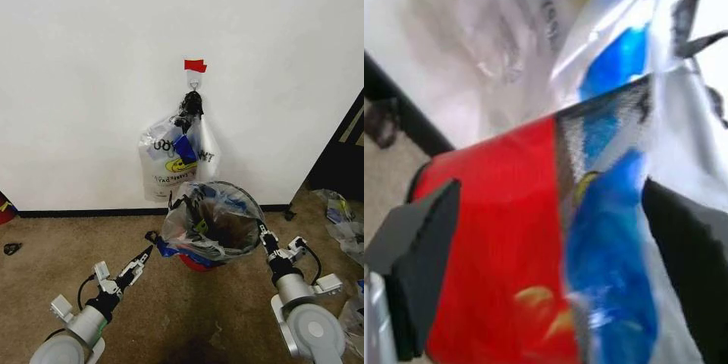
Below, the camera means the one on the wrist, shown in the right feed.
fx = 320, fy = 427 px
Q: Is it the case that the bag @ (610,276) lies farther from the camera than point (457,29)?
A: no
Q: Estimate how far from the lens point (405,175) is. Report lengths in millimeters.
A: ~537mm
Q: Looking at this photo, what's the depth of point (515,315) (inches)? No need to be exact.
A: ~9in
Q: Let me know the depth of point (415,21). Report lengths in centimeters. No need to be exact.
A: ~44cm
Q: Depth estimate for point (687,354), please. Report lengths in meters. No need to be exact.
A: ~0.21m
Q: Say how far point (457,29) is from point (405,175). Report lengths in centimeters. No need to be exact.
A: ~24cm
